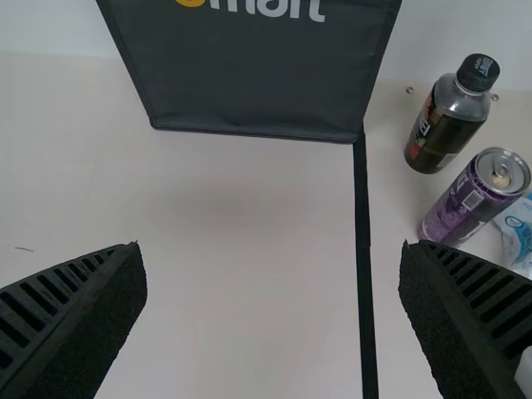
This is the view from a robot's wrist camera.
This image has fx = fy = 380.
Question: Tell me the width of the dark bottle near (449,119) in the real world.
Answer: Looks like 7.1 cm.

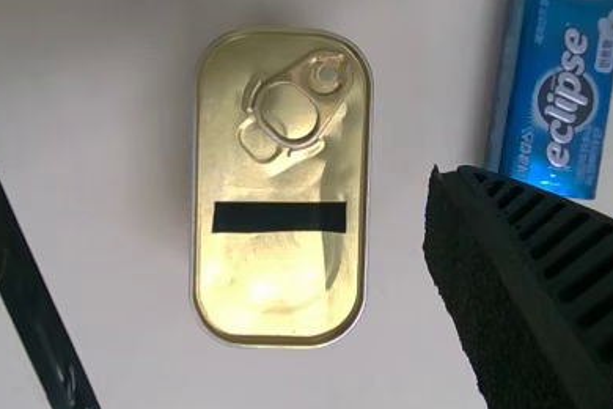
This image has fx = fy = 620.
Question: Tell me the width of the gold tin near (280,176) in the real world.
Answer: Looks like 5.2 cm.

